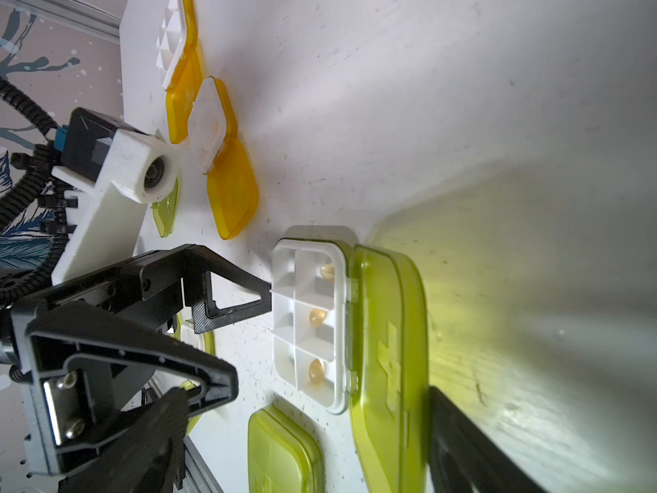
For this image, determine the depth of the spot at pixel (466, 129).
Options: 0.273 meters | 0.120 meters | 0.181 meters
0.120 meters
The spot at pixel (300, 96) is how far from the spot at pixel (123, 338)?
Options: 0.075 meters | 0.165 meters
0.165 meters
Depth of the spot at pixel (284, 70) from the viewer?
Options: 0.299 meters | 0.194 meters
0.194 meters
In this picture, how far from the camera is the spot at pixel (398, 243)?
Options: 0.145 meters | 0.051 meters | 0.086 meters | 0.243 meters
0.145 meters
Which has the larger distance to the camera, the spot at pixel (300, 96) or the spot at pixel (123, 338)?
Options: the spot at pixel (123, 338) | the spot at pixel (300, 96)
the spot at pixel (300, 96)
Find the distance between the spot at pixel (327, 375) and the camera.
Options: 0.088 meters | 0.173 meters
0.173 meters
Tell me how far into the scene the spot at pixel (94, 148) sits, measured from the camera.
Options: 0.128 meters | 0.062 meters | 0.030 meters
0.128 meters
